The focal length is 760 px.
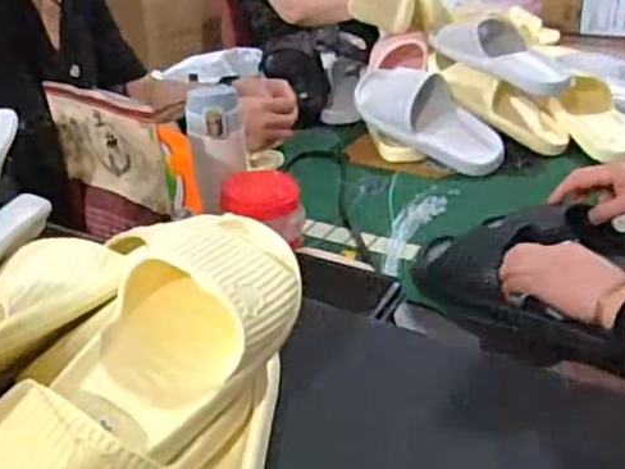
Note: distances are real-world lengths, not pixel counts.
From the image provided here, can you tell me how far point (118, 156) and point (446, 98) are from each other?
618mm

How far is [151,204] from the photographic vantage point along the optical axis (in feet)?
2.714

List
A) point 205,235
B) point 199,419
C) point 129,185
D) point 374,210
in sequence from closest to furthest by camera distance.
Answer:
point 199,419, point 205,235, point 129,185, point 374,210

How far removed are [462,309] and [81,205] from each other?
46.1cm

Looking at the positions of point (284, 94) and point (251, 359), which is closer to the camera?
point (251, 359)

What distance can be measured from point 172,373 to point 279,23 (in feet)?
6.356

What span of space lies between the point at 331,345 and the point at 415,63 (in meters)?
0.811

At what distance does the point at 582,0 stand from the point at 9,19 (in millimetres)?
1432

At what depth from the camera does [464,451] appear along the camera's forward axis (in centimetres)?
52.2

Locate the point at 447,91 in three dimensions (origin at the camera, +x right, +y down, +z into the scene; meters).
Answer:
(0.221, -0.234, 1.254)

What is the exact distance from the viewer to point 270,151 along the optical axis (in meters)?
1.269

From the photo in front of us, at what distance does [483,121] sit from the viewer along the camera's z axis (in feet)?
4.081

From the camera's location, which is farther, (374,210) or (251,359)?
(374,210)

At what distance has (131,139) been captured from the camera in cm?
78.4

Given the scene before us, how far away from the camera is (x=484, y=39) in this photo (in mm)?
1358

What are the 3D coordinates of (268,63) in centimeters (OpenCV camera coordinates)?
(-9.1, -35.4, 157.1)

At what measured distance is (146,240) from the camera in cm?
57.1

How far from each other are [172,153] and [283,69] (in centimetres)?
85.1

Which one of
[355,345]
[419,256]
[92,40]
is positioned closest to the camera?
[355,345]

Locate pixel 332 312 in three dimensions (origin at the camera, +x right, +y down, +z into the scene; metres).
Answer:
(0.017, 0.068, 0.665)

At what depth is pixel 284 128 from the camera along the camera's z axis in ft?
4.106

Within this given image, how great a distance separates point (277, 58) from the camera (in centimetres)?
156.2

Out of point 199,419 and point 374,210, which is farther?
point 374,210
